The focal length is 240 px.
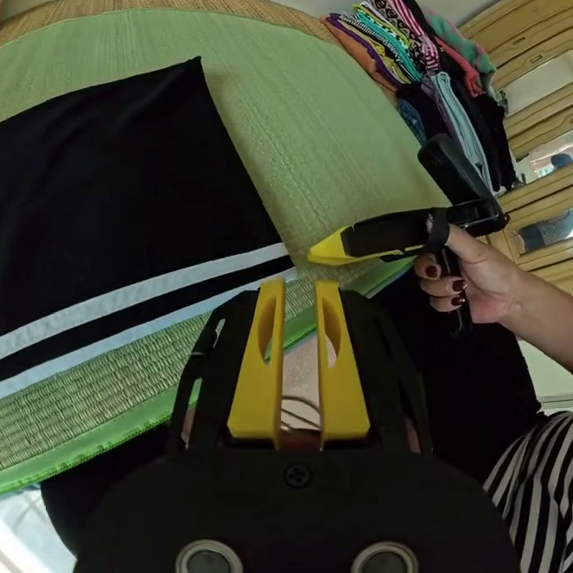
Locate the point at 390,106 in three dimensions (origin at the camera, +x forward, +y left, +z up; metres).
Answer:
(0.729, -0.388, 0.696)

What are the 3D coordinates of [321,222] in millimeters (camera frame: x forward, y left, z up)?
(373, -54, 102)

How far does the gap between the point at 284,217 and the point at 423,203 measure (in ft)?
1.554

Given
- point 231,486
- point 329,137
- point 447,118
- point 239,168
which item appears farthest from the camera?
point 447,118

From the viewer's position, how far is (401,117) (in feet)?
2.443

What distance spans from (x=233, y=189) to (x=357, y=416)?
0.305 m

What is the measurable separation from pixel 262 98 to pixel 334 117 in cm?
19.4

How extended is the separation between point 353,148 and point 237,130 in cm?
28.1

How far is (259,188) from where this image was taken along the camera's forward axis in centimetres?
34.2

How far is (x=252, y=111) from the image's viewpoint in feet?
1.273

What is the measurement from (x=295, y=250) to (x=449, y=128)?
85.9 cm

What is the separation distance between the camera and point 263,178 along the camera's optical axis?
35.0 centimetres

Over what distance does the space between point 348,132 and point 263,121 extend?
0.240 metres

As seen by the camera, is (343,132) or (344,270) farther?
(343,132)

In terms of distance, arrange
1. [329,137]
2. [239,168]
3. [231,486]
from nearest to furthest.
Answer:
[231,486] < [239,168] < [329,137]

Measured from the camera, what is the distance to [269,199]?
1.127ft

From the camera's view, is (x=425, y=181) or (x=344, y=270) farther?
(x=425, y=181)

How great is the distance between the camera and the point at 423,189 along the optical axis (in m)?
0.618

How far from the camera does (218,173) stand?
0.296 metres

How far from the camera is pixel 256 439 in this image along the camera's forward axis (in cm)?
6.0

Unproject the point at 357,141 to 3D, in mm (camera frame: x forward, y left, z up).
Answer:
(517, -169, 357)

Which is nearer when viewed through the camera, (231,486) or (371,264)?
(231,486)

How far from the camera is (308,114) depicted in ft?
1.518
